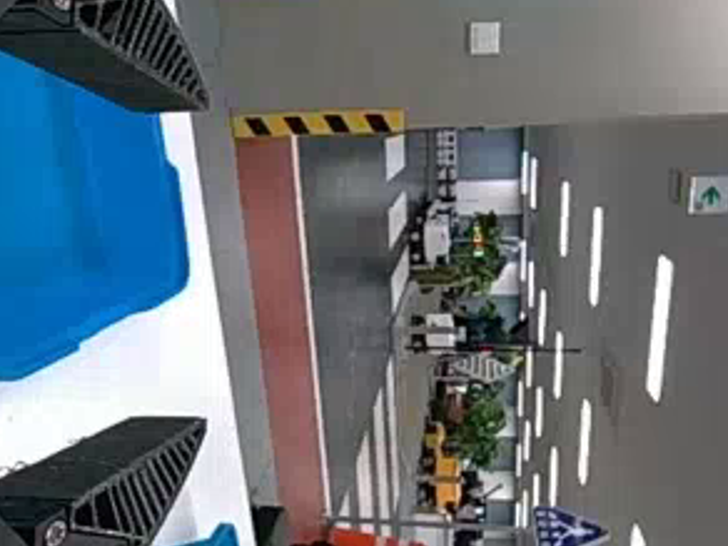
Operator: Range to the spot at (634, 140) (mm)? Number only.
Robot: 4973
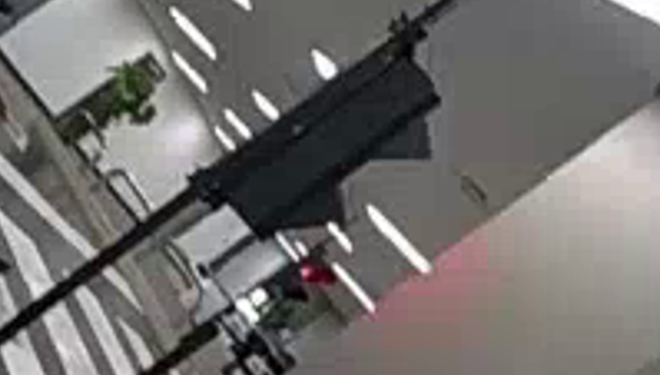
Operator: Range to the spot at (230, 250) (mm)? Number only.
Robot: 10715
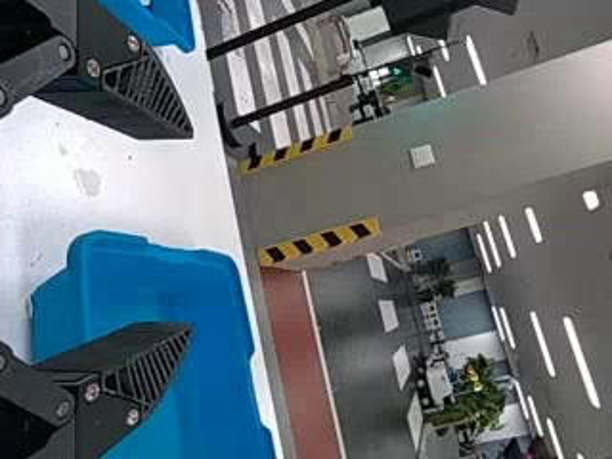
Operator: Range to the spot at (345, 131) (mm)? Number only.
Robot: 2631
